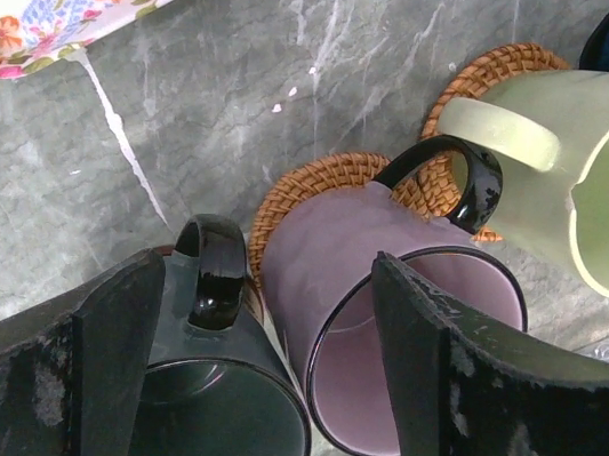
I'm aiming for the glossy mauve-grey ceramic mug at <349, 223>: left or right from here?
Right.
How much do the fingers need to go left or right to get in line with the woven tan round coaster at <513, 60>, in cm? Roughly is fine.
12 centimeters right.
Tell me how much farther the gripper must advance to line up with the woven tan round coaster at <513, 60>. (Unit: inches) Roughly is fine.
Roughly 5 inches.
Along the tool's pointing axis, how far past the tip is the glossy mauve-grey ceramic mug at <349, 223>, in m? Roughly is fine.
Roughly 0.04 meters.
